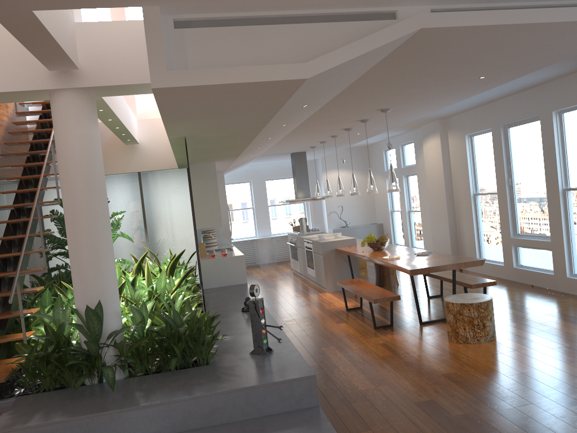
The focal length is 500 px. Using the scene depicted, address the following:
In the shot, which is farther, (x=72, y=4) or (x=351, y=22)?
(x=351, y=22)

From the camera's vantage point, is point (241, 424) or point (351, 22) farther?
point (241, 424)

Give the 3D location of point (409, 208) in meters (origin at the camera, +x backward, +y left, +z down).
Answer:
(-11.02, -2.67, -0.18)

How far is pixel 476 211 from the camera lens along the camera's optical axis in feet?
27.6

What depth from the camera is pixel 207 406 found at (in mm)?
3296

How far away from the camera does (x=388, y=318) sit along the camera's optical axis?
6.15 m

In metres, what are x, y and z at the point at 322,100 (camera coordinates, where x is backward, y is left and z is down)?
(-4.63, -0.31, -1.07)

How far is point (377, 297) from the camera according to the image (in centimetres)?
561

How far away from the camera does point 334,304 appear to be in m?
7.22

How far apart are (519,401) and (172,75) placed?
3161 mm

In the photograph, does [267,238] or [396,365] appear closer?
[396,365]

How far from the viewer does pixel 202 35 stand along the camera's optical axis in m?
2.89

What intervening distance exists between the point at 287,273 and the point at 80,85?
7.58 m

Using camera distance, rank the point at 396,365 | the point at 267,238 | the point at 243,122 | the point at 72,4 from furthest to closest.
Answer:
the point at 267,238
the point at 396,365
the point at 243,122
the point at 72,4

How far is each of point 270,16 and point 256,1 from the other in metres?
0.21

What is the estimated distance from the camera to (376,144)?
12.3 metres

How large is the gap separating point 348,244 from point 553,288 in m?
3.02

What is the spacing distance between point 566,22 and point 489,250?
5502mm

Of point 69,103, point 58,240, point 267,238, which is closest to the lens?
point 69,103

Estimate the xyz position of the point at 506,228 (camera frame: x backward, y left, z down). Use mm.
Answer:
(-7561, -3295, 183)

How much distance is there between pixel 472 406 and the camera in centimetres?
352

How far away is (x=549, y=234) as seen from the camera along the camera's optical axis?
6.77m

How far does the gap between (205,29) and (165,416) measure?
2.43 meters
